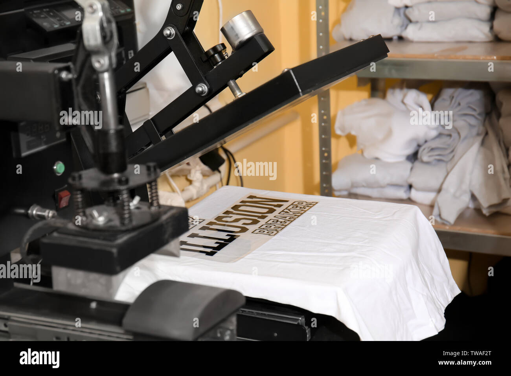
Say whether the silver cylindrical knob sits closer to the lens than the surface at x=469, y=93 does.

yes

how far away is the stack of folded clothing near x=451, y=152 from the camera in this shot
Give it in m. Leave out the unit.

2.06

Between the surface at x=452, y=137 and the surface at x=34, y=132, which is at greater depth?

surface at x=452, y=137

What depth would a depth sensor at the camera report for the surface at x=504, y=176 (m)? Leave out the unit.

1.98

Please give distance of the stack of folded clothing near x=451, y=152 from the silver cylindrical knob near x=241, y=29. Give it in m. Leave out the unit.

0.88

